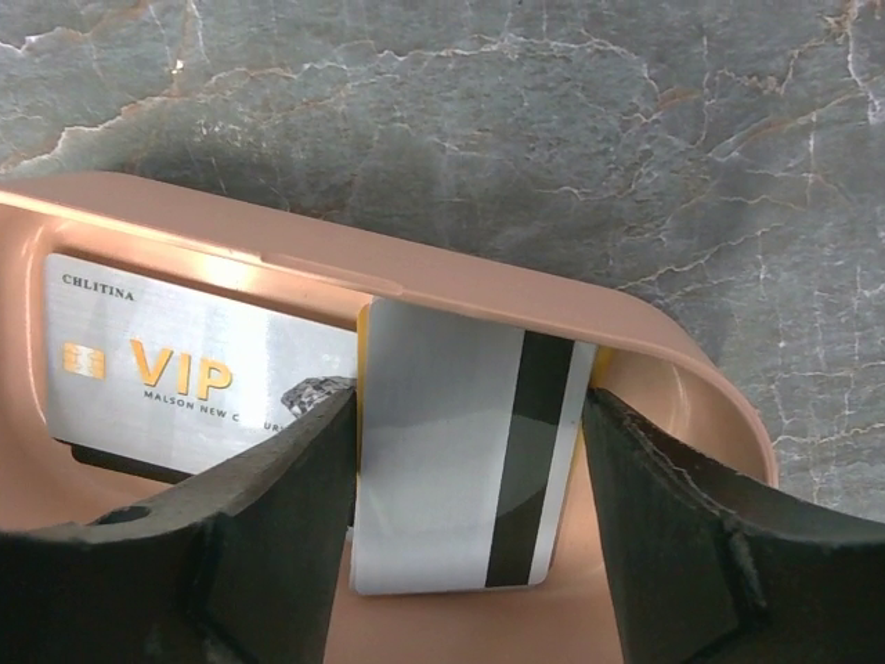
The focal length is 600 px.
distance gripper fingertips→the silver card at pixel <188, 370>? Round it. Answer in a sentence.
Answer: That's about 0.07 meters.
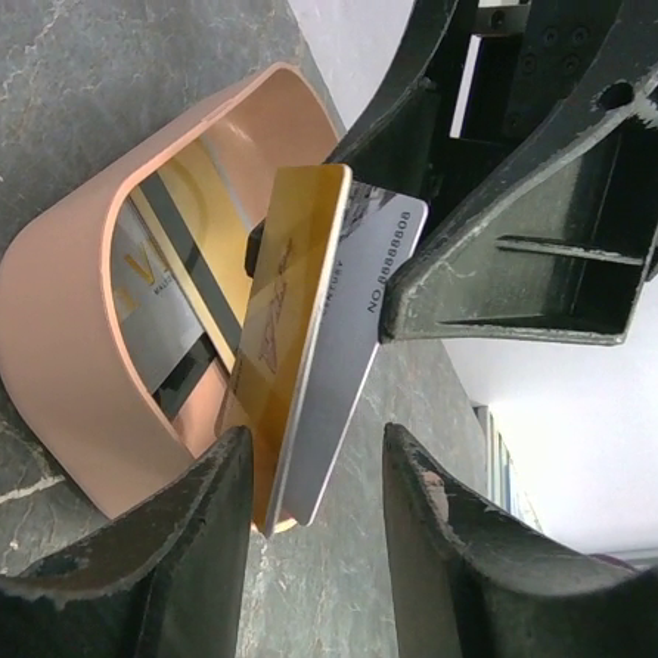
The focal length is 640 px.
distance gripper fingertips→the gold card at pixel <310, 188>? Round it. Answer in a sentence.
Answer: That's about 0.06 meters.
